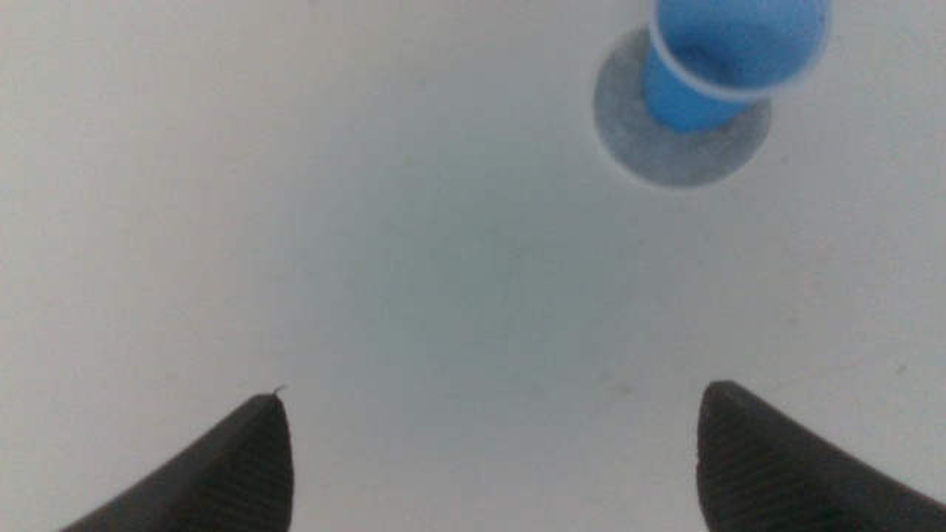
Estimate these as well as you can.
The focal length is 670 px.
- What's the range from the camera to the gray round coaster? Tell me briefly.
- The gray round coaster has a depth from the camera of 34.0 cm.
